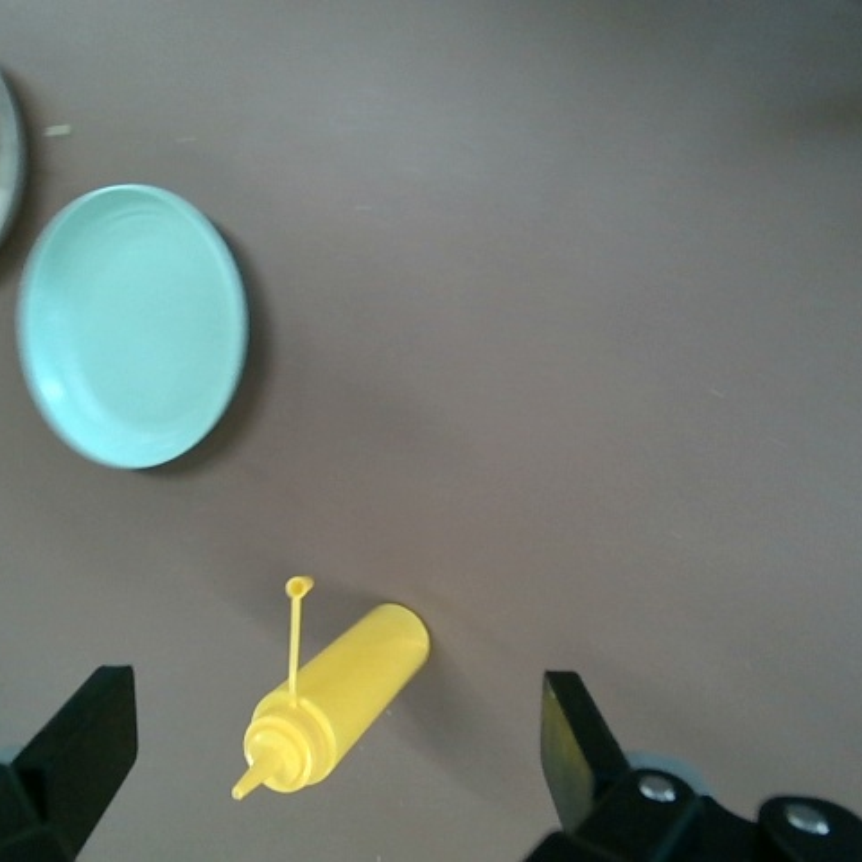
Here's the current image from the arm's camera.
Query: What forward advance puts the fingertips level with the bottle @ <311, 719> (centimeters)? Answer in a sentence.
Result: Along the tool axis, the bottle @ <311, 719> sits beyond the tool tip by 15.3 centimeters.
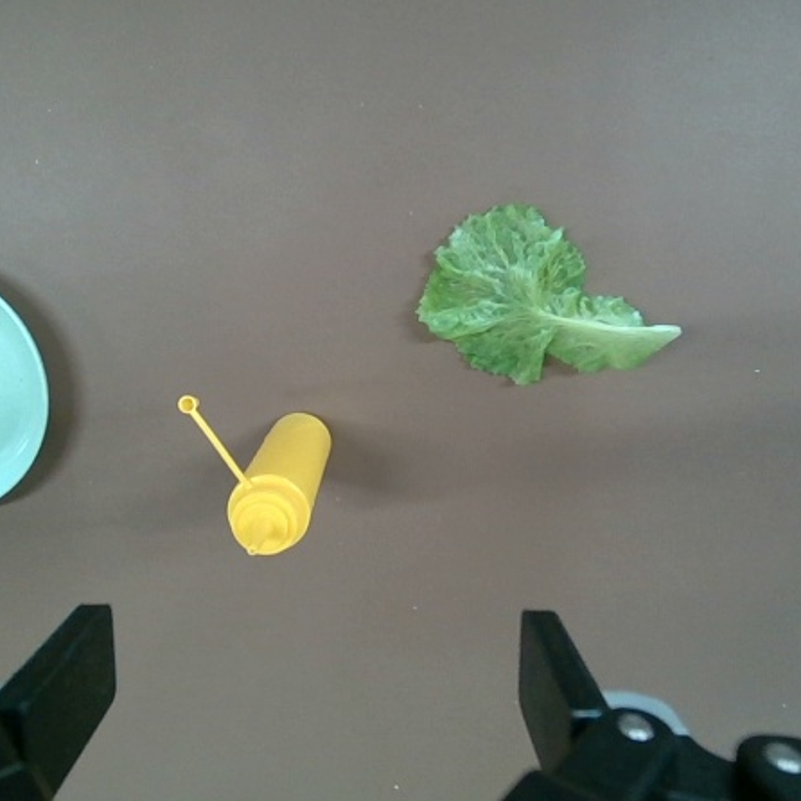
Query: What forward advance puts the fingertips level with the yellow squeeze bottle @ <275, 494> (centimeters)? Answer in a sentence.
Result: Along the tool axis, the yellow squeeze bottle @ <275, 494> sits beyond the tool tip by 22.1 centimeters.
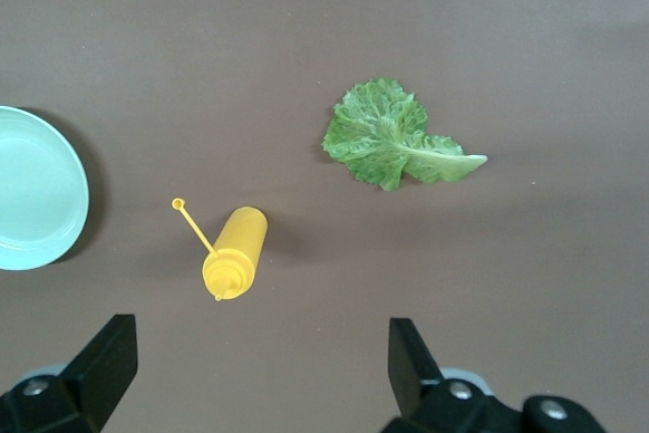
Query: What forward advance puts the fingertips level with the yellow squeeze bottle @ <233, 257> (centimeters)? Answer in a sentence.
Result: Along the tool axis, the yellow squeeze bottle @ <233, 257> sits beyond the tool tip by 21.8 centimeters.
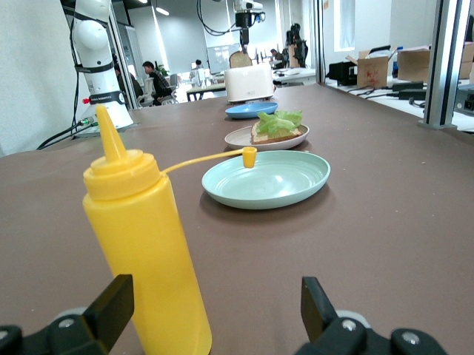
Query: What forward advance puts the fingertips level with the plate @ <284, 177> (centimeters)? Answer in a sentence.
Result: Along the tool axis, the plate @ <284, 177> sits beyond the tool tip by 30.7 centimeters.
